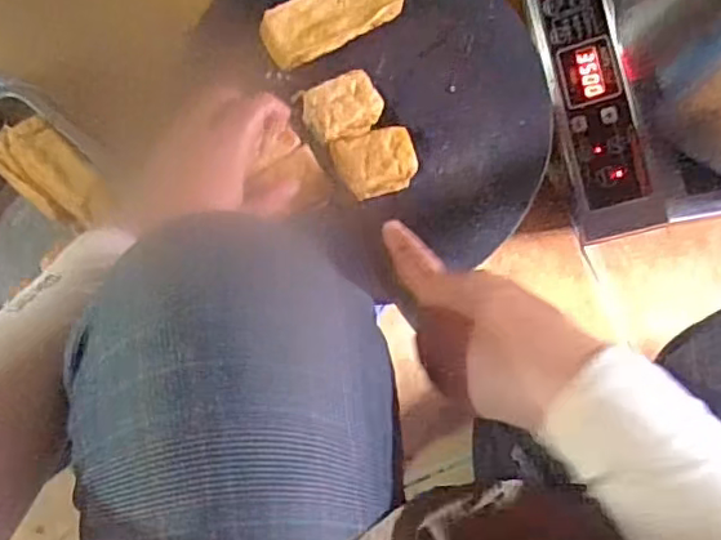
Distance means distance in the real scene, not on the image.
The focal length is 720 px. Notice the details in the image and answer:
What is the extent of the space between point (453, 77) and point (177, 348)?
1.202 ft

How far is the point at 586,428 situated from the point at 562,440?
0.047 ft

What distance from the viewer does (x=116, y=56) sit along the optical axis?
89.5 cm

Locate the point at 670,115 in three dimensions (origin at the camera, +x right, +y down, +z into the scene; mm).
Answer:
(307, -153, 747)

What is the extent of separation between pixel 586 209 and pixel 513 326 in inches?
18.31

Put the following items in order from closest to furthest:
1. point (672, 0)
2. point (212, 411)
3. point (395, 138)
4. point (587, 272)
1. point (212, 411)
2. point (395, 138)
3. point (672, 0)
4. point (587, 272)

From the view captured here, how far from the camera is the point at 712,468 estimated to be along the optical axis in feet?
1.010

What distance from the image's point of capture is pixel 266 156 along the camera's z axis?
50.0 cm

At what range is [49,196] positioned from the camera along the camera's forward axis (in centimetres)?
66.0

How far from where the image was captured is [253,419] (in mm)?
282

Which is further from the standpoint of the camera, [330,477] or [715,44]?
[715,44]

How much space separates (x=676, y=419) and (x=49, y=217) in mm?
571

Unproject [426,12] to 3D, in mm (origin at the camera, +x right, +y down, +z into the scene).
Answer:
(50, -198, 570)

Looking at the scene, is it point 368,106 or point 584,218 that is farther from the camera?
point 584,218

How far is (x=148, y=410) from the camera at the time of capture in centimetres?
27.4

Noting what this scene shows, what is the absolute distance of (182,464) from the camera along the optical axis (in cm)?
27.3

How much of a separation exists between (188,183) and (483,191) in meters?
0.218

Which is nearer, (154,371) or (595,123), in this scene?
(154,371)

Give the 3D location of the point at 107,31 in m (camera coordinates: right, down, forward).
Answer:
(-0.318, -0.299, 0.906)

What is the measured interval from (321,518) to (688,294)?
0.678 m

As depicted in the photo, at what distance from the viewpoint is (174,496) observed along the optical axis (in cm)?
27.6

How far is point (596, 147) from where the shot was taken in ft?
2.569

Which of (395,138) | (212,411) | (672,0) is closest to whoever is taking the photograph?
(212,411)
